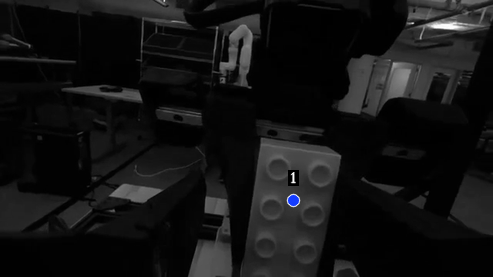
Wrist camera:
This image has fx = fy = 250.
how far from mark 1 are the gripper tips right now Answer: About 0.7 in
